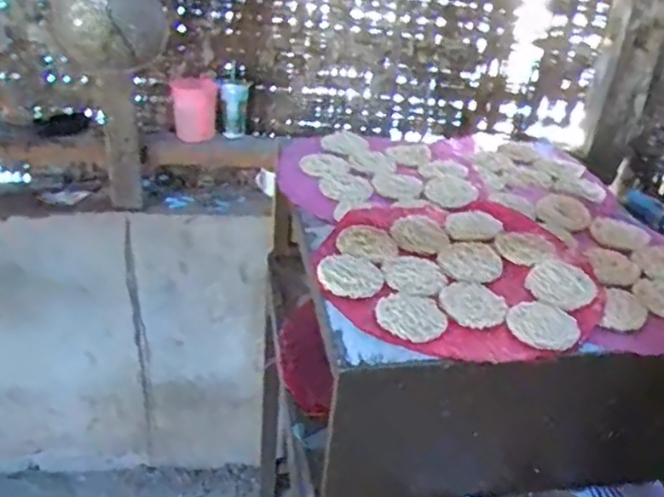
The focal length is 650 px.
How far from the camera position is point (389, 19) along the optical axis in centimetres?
131.1

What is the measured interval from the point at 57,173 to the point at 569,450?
105.1 centimetres

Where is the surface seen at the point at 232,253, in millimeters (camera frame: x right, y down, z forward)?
(-214, 10, 1391)

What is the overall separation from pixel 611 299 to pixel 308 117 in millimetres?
781

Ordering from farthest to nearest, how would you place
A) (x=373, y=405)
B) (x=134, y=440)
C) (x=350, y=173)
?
(x=134, y=440) > (x=350, y=173) > (x=373, y=405)

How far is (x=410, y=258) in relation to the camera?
84.4cm

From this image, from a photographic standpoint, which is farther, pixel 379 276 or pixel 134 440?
pixel 134 440

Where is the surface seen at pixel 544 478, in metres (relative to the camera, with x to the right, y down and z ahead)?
(0.266, 0.289, 0.811)

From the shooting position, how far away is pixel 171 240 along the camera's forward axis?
130.7cm

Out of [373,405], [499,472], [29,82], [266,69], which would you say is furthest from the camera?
[266,69]

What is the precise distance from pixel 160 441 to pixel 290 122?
88.6 cm

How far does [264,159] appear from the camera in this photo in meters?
1.367

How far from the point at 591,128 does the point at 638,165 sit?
5.01 inches

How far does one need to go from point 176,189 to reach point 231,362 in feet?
1.533

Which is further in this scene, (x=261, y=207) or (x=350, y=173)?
(x=261, y=207)

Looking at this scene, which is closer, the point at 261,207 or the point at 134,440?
the point at 261,207

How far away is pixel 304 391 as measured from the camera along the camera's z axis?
3.306 feet

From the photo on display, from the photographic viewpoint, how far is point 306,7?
126.9cm

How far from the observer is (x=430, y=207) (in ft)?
3.136

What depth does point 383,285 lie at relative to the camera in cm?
79.0

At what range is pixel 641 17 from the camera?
1256 mm

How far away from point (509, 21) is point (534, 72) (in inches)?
5.05

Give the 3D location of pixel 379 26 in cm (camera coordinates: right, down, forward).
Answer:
(9.7, -45.0, 131.2)
